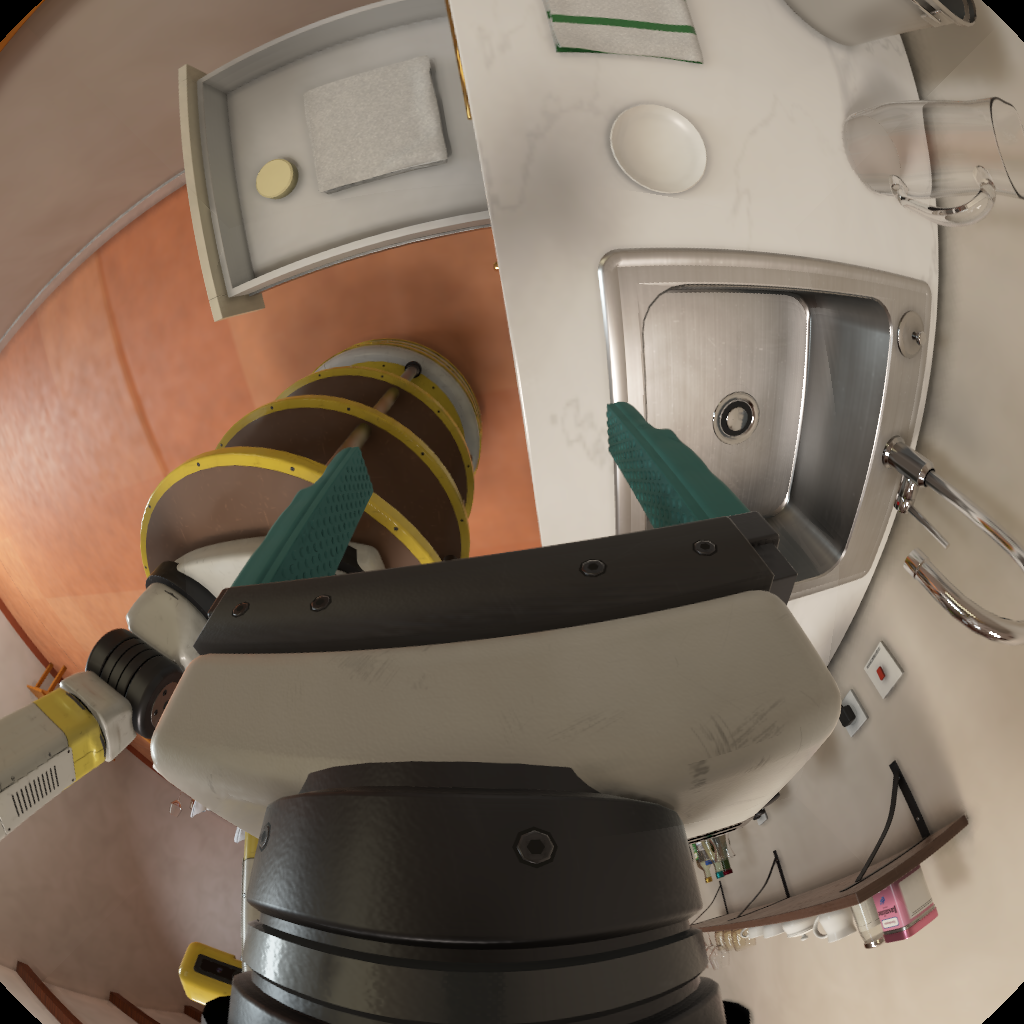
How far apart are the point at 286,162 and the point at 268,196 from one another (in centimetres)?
6.3

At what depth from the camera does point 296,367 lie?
1.211 metres

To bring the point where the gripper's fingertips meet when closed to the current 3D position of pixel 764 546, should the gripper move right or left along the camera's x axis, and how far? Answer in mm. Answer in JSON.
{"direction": "right", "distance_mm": 69}

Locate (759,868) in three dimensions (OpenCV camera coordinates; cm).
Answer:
(88.6, 127.7, 92.1)

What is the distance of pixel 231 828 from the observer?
4.269 metres

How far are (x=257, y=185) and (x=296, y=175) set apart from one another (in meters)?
0.067

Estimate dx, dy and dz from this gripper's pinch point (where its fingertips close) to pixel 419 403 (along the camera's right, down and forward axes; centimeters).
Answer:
(-18.7, -20.5, 68.5)

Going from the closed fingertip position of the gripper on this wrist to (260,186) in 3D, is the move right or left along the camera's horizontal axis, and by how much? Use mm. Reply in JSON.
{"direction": "left", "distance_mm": 388}

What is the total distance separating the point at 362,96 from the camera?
0.375 m

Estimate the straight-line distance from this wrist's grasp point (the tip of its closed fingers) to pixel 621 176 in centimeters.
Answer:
31.7

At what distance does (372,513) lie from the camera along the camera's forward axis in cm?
48.1

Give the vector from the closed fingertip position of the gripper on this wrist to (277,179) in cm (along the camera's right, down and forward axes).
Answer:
(-35.6, -49.4, 25.4)

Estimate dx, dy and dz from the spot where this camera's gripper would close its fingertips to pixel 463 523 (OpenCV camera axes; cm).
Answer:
(-7.6, 5.0, 57.8)

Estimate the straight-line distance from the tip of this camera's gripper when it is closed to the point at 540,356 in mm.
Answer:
235

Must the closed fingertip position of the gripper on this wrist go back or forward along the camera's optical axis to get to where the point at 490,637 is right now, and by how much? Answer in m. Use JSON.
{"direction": "back", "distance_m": 0.120}

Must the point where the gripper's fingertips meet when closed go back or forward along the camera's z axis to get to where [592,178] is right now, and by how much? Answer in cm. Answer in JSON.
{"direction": "forward", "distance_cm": 10.6}

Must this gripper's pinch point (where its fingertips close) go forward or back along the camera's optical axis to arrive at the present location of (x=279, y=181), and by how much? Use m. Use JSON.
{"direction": "forward", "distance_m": 0.257}

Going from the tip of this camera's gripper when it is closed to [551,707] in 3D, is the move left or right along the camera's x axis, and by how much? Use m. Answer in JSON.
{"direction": "right", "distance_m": 0.017}

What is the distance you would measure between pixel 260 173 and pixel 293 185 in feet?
0.215

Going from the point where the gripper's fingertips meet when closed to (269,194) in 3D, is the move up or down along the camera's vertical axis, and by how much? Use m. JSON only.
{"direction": "up", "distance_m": 0.474}
